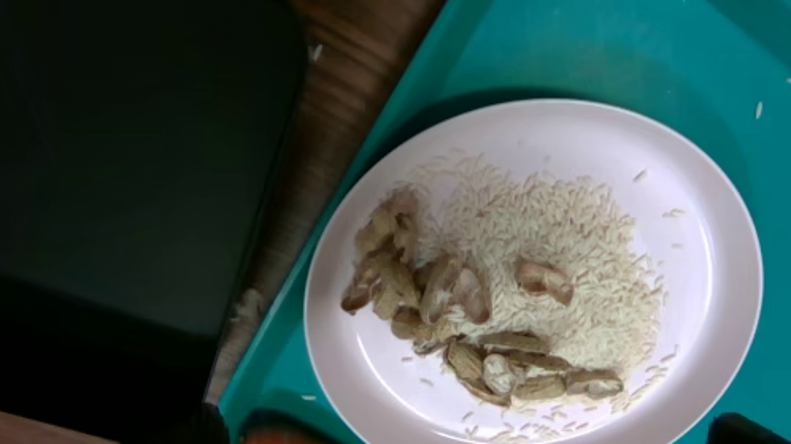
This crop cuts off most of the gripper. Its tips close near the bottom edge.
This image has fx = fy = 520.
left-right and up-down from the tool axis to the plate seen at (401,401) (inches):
left 1.2 and down 3.8
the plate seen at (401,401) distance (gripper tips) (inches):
6.1
